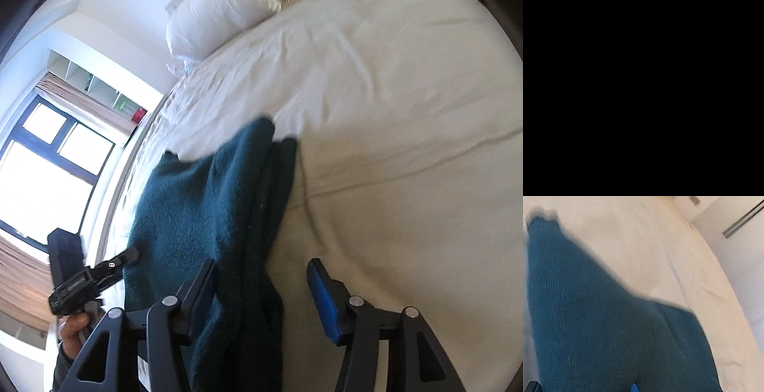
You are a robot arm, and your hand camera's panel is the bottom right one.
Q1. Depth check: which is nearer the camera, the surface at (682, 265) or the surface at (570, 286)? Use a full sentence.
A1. Of the surface at (682, 265) and the surface at (570, 286), the one in front from the camera's view is the surface at (570, 286).

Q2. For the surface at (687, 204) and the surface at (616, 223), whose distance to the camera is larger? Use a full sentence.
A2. Comparing how far the surface at (687, 204) and the surface at (616, 223) are from the camera, the farther is the surface at (687, 204).

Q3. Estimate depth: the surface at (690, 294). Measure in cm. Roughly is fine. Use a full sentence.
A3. The surface at (690, 294) appears at a camera distance of 53 centimetres.

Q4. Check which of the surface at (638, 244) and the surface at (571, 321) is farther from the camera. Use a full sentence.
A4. Seen from the camera, of the surface at (638, 244) and the surface at (571, 321) the further one is the surface at (638, 244).

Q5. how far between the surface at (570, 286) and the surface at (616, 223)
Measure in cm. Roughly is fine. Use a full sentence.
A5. The distance from the surface at (570, 286) to the surface at (616, 223) is 34 centimetres.

